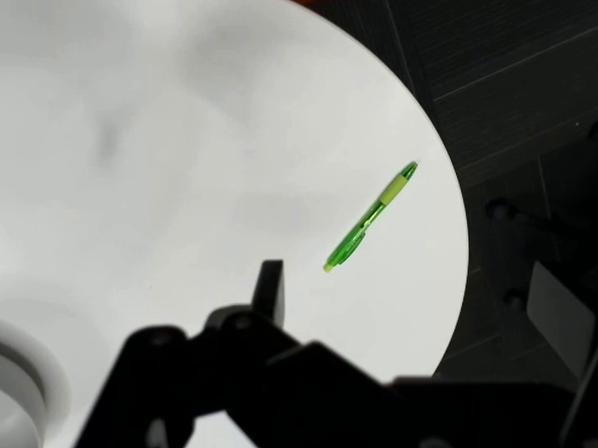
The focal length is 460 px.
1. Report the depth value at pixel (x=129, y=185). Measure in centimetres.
40.2 centimetres
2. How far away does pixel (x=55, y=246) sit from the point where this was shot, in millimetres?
415 millimetres
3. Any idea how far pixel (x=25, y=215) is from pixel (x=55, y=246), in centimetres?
3.5 centimetres
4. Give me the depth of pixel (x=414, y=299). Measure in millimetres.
490 millimetres
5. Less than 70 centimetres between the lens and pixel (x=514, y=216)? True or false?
false
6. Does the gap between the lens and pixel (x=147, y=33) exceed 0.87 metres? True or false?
false
